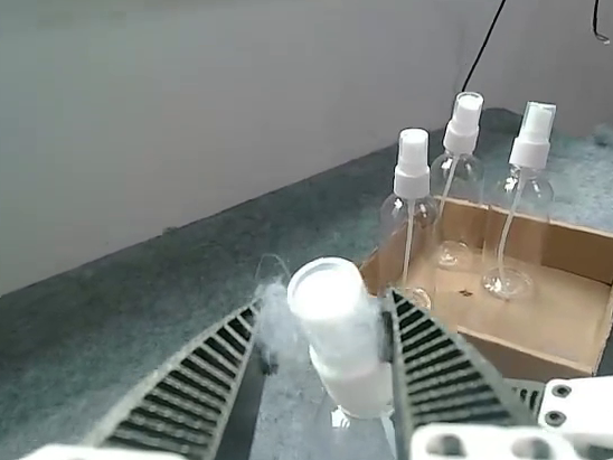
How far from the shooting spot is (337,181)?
1.861ft

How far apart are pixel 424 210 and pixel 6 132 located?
12.52 inches

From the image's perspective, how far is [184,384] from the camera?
97 millimetres

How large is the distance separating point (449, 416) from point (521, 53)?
0.75 meters

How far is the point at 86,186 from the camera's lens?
43.9cm

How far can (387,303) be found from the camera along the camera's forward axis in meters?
0.11

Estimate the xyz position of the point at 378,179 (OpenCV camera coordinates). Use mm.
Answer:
(81, -57, 566)

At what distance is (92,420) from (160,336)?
0.07 meters

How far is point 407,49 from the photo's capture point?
23.35 inches

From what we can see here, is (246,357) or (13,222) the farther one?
(13,222)

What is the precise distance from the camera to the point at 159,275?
44.1 centimetres

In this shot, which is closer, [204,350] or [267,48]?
[204,350]

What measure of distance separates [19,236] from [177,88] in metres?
0.18

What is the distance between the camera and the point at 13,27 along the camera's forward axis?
0.36 m

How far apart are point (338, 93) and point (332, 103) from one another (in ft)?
0.04

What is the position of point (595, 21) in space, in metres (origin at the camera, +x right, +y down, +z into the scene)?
(0.456, -0.328, 0.797)

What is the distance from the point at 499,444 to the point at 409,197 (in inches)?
10.18

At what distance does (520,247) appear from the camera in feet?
1.21

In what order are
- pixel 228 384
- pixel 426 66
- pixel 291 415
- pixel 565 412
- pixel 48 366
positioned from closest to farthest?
pixel 228 384 → pixel 565 412 → pixel 291 415 → pixel 48 366 → pixel 426 66

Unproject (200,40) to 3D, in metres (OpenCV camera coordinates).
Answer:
(-0.093, -0.166, 0.445)

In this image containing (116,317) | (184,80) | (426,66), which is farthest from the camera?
(426,66)

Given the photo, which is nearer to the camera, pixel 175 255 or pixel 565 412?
pixel 565 412

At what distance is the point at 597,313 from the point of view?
0.36 metres
